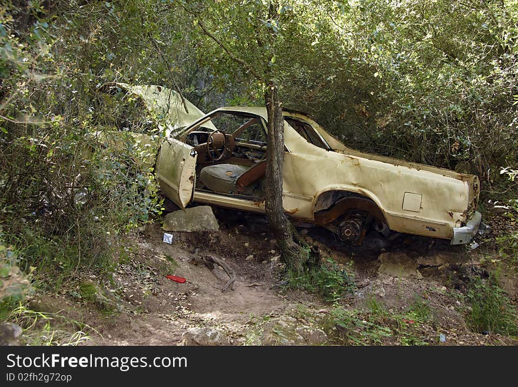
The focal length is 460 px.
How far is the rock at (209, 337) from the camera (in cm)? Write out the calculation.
Endpoints: (180, 340), (230, 340)
True span ≈ 39.8 cm
Span in pixels = 230 - 180 = 50 px
Distance = focal length × true span / span in pixels = 460 × 39.8 / 50 = 366.2 cm
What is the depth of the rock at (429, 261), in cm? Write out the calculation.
Endpoints: (417, 263), (445, 259)
True span ≈ 37.0 cm
Span in pixels = √((445 - 417)² + (263 - 259)²) = 28 px
Distance = focal length × true span / span in pixels = 460 × 37.0 / 28 = 607.9 cm
